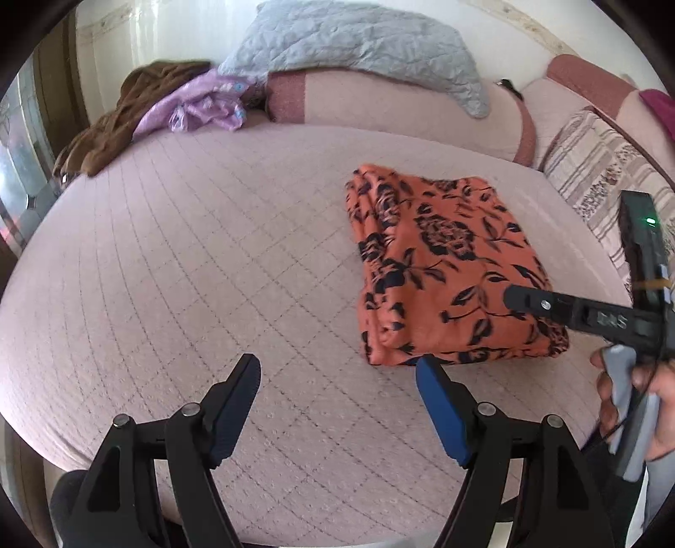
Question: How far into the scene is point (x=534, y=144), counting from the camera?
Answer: Around 0.549 m.

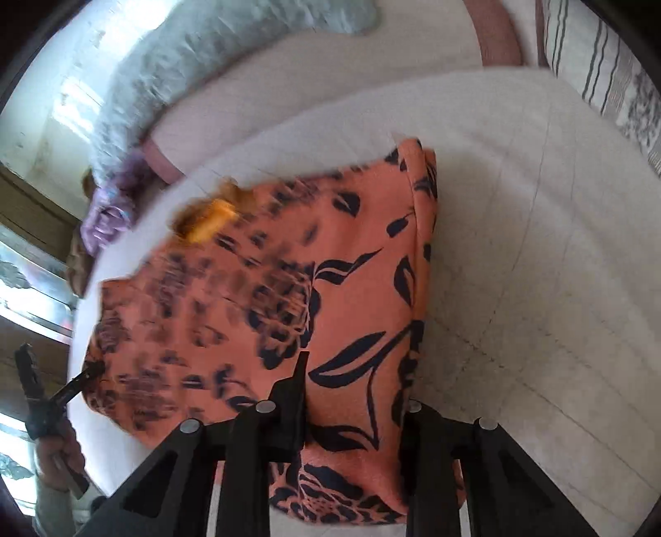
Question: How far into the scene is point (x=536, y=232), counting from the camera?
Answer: Around 0.133 m.

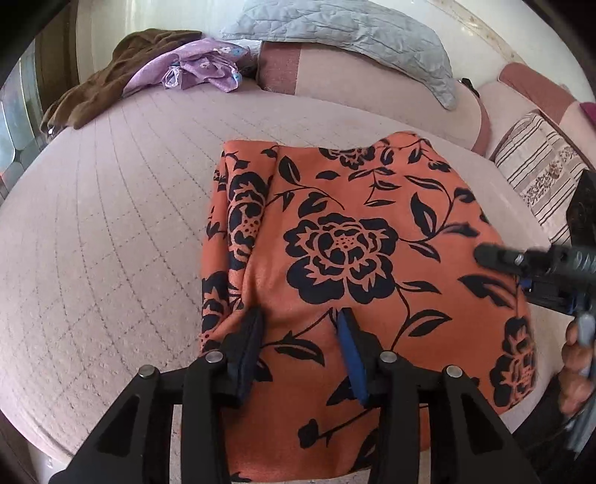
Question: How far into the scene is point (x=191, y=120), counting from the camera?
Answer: Around 0.312 m.

